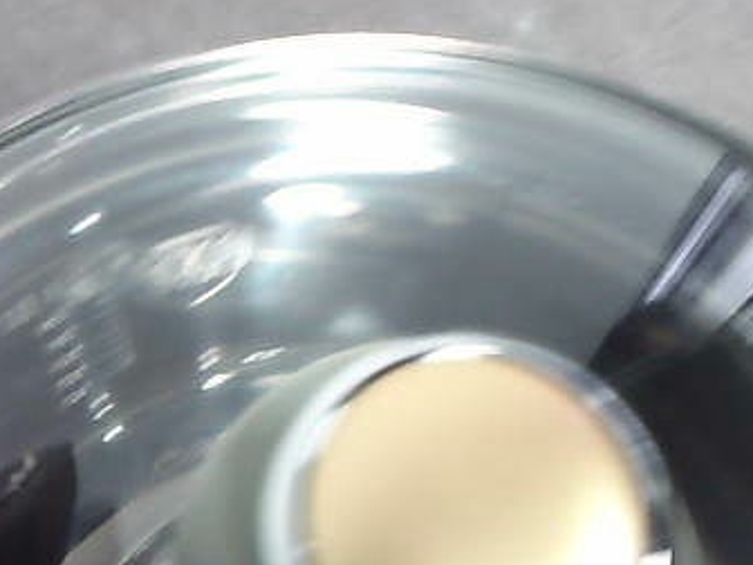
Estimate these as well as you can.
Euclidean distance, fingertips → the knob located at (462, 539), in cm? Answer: 1.8 centimetres
